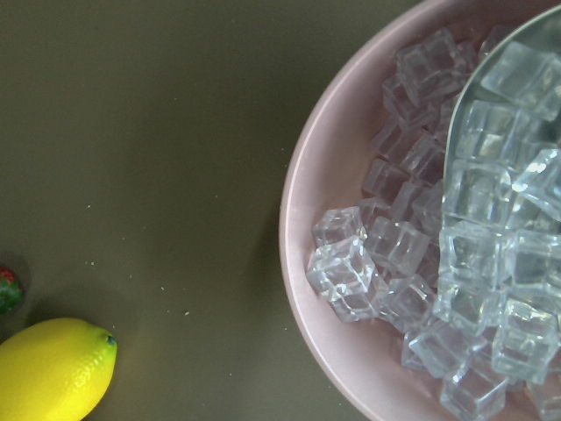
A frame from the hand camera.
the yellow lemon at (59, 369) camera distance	23.7 cm.
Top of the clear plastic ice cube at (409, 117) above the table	5.6 cm.
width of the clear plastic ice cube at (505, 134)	2.3 cm.
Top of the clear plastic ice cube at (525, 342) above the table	9.2 cm.
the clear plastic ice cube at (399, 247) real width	2.9 cm.
